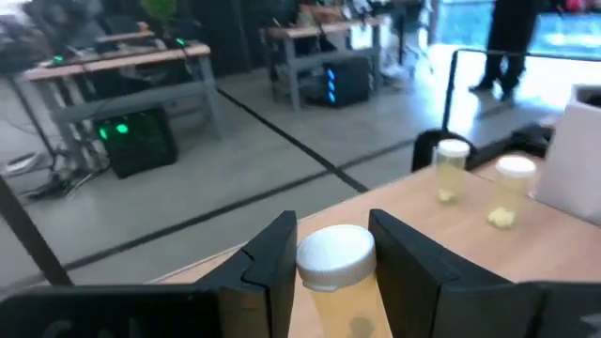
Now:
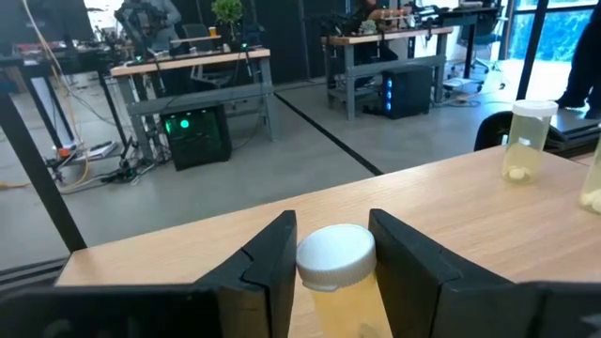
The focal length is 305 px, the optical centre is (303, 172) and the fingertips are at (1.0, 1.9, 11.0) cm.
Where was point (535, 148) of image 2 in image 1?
[458, 168]
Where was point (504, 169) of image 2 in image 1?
[436, 191]
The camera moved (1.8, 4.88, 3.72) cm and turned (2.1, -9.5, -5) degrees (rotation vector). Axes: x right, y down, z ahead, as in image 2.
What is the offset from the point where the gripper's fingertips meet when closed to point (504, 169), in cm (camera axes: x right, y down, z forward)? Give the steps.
Same point in image 1: (436, 191)
Lens distortion: small
With the camera's turn undone = (436, 191) rotated by (-2.1, 9.5, 5) degrees = (499, 220)
Disparity in y = 220 − 169 = 51 px
Pixels from centre = 220 − 172 = 48 px
Depth = (focal length × move down − pixels from centre × move ahead) / disparity = (305 × 4.88 − 48 × 3.72) / 51 = (1488.4 − 178.56) / 51 = 1309.84 / 51 = 25.7 cm
Right of the camera ≈ 17.2 cm
Down from the camera ≈ -0.2 cm
Offset = (right, down, depth) − fingertips = (17.2, -0.2, 25.7) − (1.0, 1.9, 11.0) = (16.2, -2.1, 14.7) cm
Between the fingers? no
